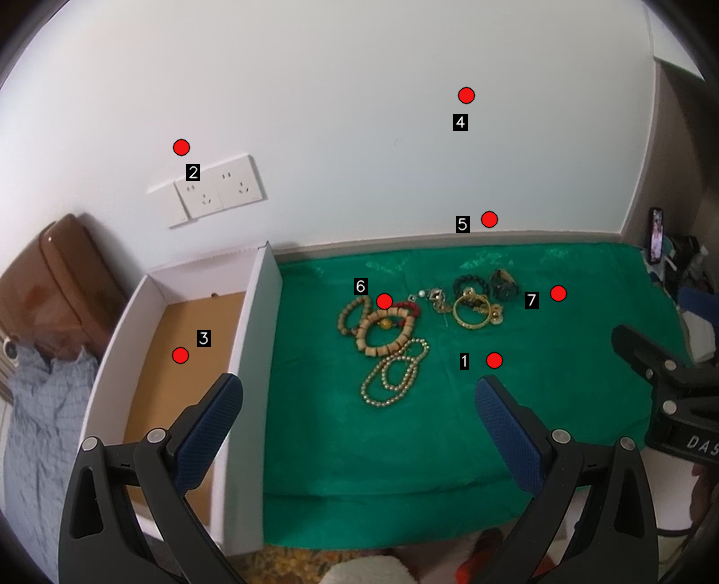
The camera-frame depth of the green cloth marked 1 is 14.8 in.
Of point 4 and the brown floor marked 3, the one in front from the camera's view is point 4.
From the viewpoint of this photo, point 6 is 18.9 in away.
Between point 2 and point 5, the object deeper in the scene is point 5.
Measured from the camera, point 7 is 17.1 in away.
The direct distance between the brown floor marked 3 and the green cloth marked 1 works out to 21.5 in.
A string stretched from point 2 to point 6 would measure 18.1 in.
